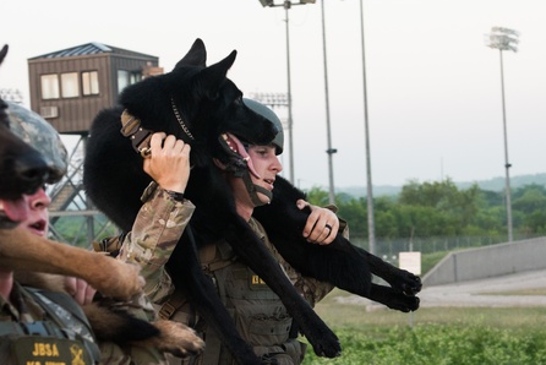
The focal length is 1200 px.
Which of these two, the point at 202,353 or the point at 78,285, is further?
the point at 202,353

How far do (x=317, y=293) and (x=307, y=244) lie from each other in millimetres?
292

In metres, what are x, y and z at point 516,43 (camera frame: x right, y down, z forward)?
(12.33, -7.02, 62.01)

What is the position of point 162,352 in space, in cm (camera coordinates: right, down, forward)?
(-24, 37, 263)

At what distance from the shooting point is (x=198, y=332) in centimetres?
366

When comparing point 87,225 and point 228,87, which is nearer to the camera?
point 228,87

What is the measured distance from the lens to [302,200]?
4121mm

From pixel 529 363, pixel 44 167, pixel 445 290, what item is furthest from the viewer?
pixel 445 290

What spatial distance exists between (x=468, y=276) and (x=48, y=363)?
42585 millimetres

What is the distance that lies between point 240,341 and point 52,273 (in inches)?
47.6

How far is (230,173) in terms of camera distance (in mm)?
3770

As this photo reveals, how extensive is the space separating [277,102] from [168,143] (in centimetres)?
5182

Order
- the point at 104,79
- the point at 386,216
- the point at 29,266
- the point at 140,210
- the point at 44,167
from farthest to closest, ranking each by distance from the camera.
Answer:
the point at 386,216 > the point at 104,79 > the point at 140,210 > the point at 29,266 > the point at 44,167

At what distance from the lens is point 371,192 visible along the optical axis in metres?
38.1

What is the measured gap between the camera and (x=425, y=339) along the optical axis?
12117 millimetres

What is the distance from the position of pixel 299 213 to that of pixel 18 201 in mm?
2163

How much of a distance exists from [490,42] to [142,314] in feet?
199

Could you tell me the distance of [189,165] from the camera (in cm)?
352

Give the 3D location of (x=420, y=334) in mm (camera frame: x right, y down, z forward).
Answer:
(1594, 1646, 12968)

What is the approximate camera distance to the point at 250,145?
3.81m

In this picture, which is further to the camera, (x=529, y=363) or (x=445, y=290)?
(x=445, y=290)

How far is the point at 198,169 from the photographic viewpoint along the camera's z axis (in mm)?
3655

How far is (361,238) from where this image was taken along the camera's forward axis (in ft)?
204
